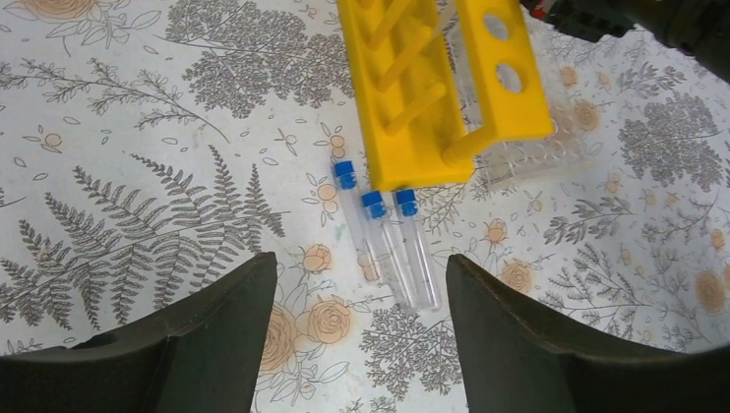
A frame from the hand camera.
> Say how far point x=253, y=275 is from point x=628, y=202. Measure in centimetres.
36.9
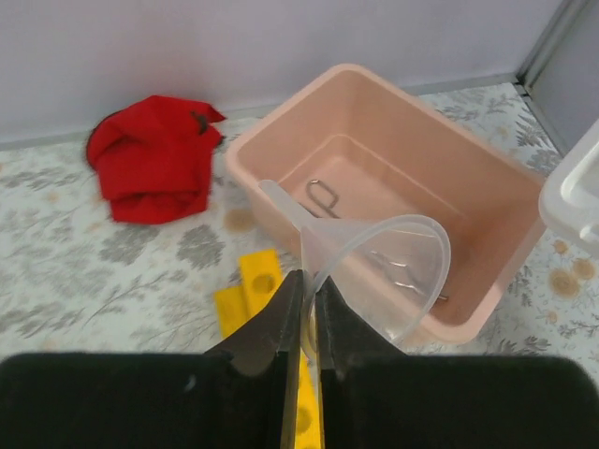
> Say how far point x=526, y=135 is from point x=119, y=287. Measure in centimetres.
63.2
